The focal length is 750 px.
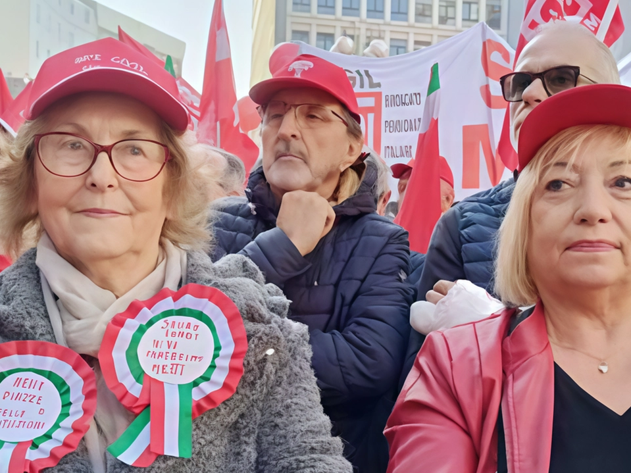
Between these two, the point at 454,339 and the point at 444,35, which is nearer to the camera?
the point at 454,339

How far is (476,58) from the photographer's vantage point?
7.56m

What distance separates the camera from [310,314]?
2.37 metres

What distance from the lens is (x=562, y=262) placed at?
6.07 ft

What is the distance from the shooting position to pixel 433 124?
4617 mm

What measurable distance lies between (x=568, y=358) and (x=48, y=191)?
1330 mm

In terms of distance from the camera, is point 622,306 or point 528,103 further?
point 528,103

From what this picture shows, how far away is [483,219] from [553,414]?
0.93 metres

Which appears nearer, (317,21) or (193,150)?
(193,150)

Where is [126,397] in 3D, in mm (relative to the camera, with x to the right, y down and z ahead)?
(-413, 352, 1628)

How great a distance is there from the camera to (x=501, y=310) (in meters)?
2.04

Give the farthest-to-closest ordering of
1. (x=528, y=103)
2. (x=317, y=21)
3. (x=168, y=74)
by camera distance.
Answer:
(x=317, y=21)
(x=528, y=103)
(x=168, y=74)

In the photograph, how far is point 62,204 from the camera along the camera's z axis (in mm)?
1754

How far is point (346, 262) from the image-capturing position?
2.44 metres

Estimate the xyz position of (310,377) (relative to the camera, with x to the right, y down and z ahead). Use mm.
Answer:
(-13, 335, 1777)

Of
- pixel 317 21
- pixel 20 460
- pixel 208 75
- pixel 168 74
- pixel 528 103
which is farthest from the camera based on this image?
pixel 317 21

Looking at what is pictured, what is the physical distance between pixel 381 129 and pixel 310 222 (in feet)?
18.4

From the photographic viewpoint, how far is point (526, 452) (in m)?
1.67

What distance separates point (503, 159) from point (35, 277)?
370 centimetres

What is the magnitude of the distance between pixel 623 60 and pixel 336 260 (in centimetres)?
588

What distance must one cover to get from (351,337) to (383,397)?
0.85 ft

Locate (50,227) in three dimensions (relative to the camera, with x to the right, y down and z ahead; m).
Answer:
(-0.63, -0.02, 1.78)

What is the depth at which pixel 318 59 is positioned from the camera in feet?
8.79
